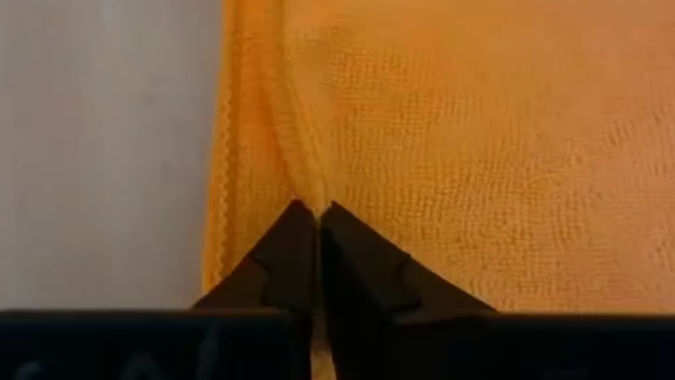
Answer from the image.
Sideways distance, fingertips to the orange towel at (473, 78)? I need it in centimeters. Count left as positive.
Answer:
-4.1
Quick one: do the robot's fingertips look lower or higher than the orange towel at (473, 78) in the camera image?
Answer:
lower
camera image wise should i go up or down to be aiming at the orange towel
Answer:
up
